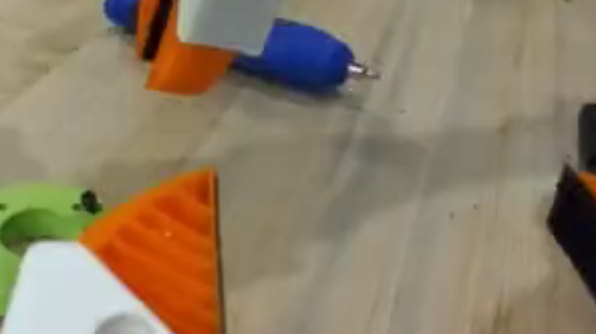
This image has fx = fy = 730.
Q1. From the camera, how far is the spot at column 53, row 194? Use cm.
A1. 39.2 centimeters.

Q2. What's the distance from my viewpoint to the blue screwdriver seen at column 303, row 57? Use cm.
A2. 54.8 centimeters.

Q3. How far is the spot at column 504, row 310 from me, looking through this camera? Use cm.
A3. 40.7 centimeters.

